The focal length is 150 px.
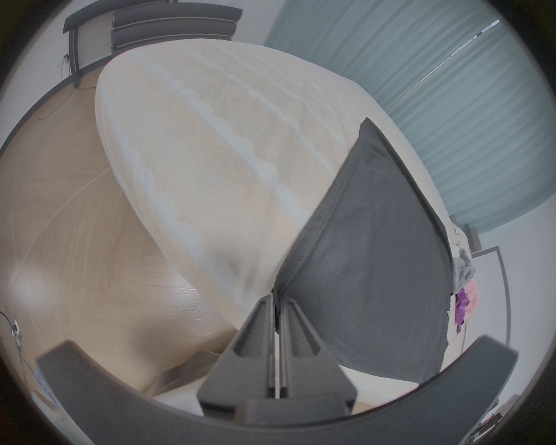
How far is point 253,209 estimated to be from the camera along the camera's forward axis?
105 millimetres

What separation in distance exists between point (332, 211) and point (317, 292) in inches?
2.84

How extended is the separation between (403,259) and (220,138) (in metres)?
0.268

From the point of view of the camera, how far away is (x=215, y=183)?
9.9 cm

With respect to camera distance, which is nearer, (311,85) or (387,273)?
(387,273)

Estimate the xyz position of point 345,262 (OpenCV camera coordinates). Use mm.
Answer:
(62, 36, 128)

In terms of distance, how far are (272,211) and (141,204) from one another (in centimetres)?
10.7

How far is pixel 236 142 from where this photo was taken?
11.4 cm

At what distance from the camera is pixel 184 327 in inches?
14.45

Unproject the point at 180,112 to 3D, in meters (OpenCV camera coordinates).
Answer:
(-0.086, -0.099, 0.101)

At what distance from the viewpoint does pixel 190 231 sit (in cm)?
9.0

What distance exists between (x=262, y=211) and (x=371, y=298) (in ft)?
0.465

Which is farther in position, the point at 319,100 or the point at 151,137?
the point at 319,100

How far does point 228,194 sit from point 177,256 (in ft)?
0.193

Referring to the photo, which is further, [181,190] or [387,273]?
[387,273]

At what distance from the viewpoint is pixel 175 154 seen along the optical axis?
3.67 inches

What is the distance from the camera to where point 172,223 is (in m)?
0.089

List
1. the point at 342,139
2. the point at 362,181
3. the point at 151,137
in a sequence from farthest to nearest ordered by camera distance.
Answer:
1. the point at 342,139
2. the point at 362,181
3. the point at 151,137

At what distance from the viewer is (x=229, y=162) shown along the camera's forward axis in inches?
4.21

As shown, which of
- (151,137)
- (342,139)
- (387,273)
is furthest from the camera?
(342,139)

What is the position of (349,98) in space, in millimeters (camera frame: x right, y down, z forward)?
(243, -416, 381)

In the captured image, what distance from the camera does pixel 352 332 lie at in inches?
4.51

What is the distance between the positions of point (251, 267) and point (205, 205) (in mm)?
51
